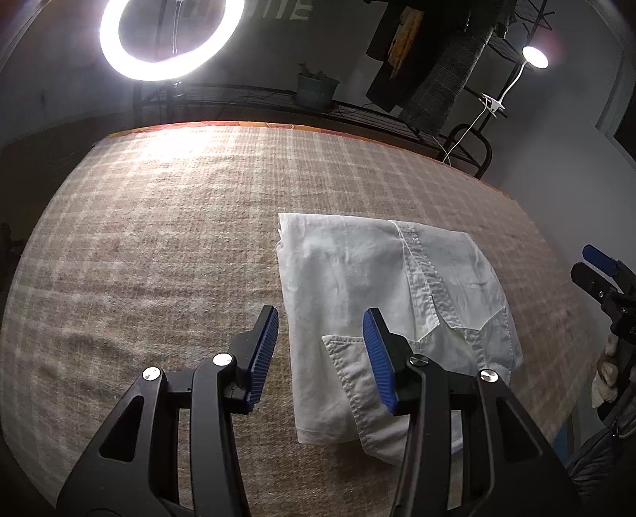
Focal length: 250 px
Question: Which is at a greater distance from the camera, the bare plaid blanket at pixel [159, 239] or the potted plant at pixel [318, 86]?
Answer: The potted plant

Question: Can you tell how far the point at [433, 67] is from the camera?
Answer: 57.6 cm

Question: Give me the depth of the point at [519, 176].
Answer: 101.6 cm

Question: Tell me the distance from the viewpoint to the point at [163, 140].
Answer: 32.8 cm

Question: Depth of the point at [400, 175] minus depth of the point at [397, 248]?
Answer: 16.4 cm

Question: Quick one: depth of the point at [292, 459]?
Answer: 12.9 cm

